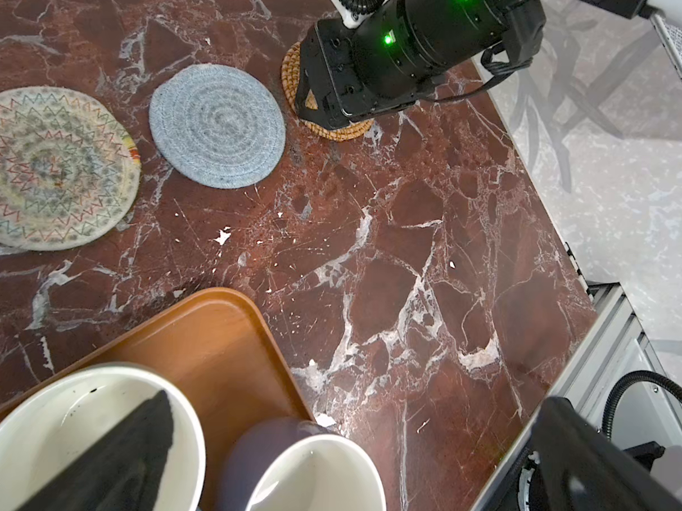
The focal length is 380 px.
**What move in the plane normal to the approach direction makes the tool tip face the lavender cup at (310, 488) head-on? Don't use digits.**
twenty-nine millimetres to the left, then two hundred twelve millimetres down

**Identify the one nearer the gripper fingertips: the cream woven coaster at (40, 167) or the light blue cup at (48, 451).**
the light blue cup

**How far does the hand have to reach forward to get level with the lavender cup at (310, 488)? Don't use digits.**
one hundred one millimetres

